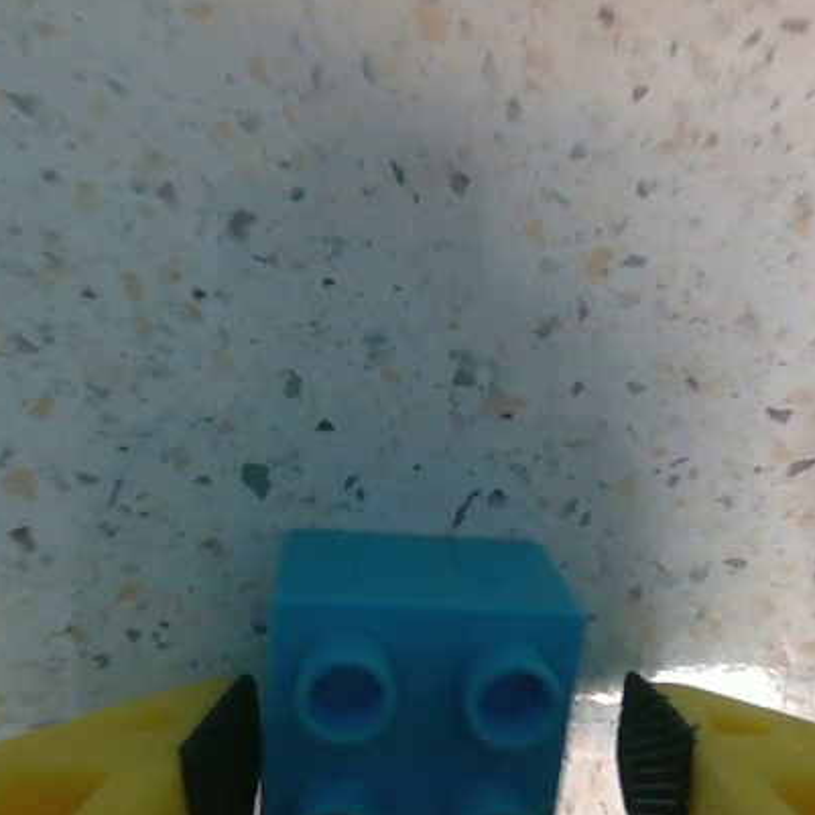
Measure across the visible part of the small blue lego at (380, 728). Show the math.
True size ≈ 3.1 cm
Edge pixels: (262, 722), (564, 739)
Size in the image = sqrt((564 - 262)^2 + (739 - 722)^2) = 302 px
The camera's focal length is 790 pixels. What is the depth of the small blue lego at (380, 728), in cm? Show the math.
Depth = focal length * true size / size in the image = 790 * 3.1 / 302 = 8.1 cm
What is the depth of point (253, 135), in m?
0.084
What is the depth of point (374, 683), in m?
0.077
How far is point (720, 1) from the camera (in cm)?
8.5
